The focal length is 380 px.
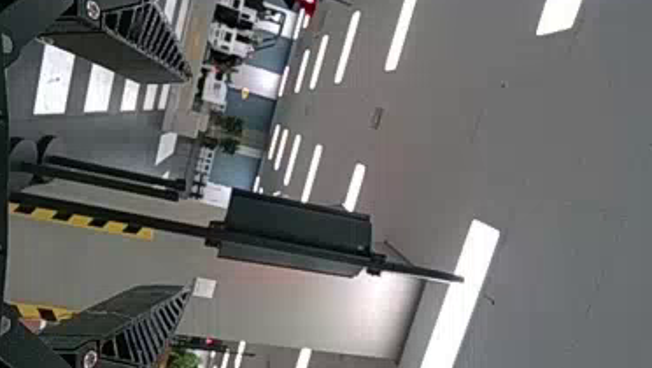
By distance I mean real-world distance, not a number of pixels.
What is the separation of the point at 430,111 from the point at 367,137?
1.34m

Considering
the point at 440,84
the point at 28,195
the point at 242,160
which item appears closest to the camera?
the point at 28,195

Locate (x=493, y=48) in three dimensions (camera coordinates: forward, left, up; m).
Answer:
(2.617, -1.162, 0.945)

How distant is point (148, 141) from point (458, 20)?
415.8 cm

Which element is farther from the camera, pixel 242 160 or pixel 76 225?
pixel 242 160

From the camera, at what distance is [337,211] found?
1856 millimetres

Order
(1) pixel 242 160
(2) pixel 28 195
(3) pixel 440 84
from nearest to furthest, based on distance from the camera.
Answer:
(2) pixel 28 195
(3) pixel 440 84
(1) pixel 242 160

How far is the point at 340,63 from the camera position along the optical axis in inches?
252.17

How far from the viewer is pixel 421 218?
9.923 feet

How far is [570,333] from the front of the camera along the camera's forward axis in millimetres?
1626

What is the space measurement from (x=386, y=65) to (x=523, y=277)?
314.8 centimetres

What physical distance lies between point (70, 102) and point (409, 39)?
3.15 m

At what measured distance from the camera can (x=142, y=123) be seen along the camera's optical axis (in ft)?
15.33

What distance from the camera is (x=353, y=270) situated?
6.110 ft

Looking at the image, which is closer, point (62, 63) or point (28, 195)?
point (28, 195)

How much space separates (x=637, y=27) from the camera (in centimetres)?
166.5

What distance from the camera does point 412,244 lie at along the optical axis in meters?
3.05

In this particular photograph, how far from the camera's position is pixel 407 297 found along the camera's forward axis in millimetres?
2697

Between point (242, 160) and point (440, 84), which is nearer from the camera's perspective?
point (440, 84)

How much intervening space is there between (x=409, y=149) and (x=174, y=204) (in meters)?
2.06

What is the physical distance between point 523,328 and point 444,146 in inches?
58.40

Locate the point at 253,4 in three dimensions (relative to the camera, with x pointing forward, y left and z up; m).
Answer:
(8.174, 1.570, 3.893)

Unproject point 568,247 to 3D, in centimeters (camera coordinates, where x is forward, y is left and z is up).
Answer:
(173.0, -111.7, -29.5)
